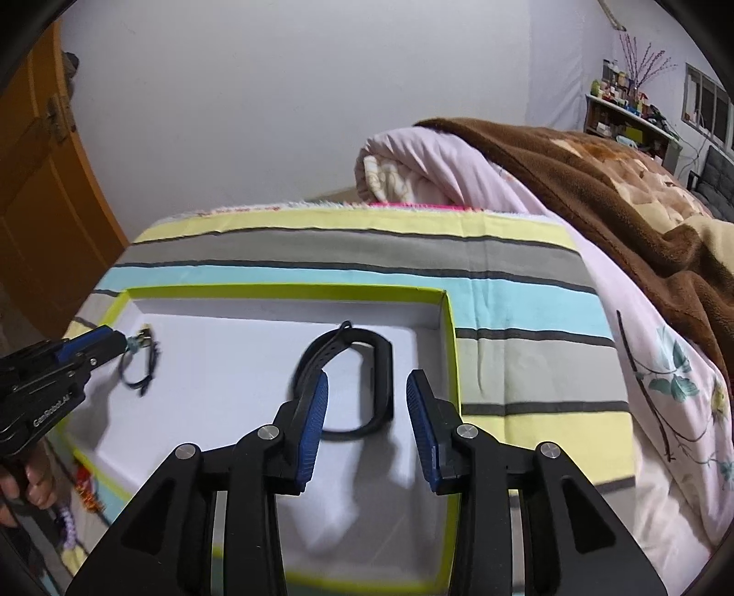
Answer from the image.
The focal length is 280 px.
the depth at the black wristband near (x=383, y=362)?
14.4 centimetres
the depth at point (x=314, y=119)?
93.8 centimetres
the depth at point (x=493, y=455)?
6.5 centimetres
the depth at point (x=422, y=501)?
11.0 centimetres
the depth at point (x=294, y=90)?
82.1 centimetres
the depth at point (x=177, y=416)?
14.6 centimetres
